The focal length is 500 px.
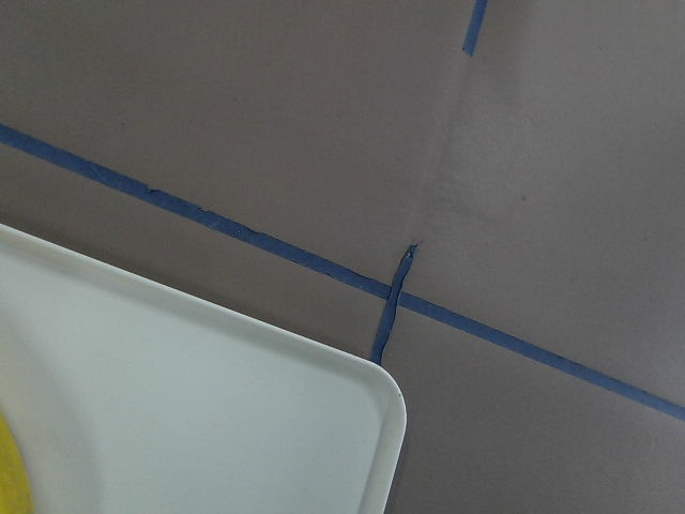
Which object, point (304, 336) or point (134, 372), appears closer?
point (134, 372)

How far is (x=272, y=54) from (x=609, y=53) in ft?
1.009

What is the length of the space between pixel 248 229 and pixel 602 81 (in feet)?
1.109

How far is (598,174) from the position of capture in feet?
1.346

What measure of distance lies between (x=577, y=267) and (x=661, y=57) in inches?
9.53

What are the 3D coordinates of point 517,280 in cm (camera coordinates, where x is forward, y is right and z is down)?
(36.5, 12.8, 1.5)

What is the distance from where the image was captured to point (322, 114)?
341 millimetres

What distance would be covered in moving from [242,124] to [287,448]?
0.662 ft

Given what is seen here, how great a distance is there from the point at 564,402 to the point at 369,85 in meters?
0.267

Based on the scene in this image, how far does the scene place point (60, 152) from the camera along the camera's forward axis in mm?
284

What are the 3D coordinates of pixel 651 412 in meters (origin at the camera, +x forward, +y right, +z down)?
(0.380, 0.236, 0.117)

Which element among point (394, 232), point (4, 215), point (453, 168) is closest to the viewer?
point (4, 215)

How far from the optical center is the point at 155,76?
0.310 metres

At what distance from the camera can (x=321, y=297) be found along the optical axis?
0.316 m

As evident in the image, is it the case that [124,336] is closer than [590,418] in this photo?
Yes

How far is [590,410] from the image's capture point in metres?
0.363

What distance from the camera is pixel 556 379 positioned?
0.359m

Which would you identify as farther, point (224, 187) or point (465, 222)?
point (465, 222)

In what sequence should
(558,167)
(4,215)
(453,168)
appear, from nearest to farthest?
(4,215) < (453,168) < (558,167)

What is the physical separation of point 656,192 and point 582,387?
18.9 centimetres

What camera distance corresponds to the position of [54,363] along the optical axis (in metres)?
0.260

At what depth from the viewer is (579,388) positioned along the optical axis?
364 millimetres

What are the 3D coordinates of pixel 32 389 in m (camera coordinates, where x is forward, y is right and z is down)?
(0.255, -0.160, 0.067)
